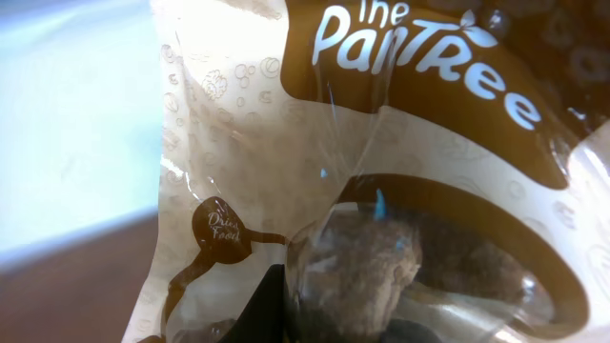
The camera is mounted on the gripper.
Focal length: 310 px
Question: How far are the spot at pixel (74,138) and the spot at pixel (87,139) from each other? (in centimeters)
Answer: 1.4

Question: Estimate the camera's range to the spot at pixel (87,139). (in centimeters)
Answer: 38.7

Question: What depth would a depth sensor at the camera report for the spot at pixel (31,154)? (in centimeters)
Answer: 38.0

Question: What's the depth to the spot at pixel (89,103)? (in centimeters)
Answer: 38.0

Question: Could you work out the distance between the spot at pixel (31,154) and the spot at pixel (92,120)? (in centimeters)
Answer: 8.5

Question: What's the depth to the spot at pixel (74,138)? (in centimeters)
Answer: 38.4

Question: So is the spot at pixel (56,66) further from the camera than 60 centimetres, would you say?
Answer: No.

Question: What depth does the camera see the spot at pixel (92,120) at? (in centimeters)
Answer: 38.4

